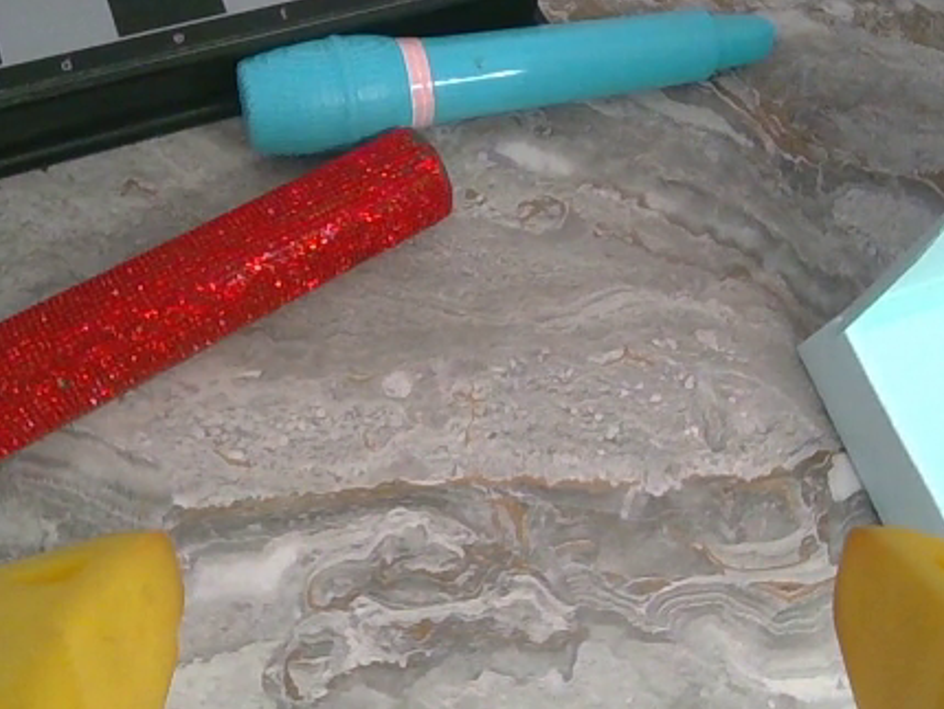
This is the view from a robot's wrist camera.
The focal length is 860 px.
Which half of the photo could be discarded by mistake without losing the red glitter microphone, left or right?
Right

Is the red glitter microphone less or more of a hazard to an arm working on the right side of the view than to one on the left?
Less

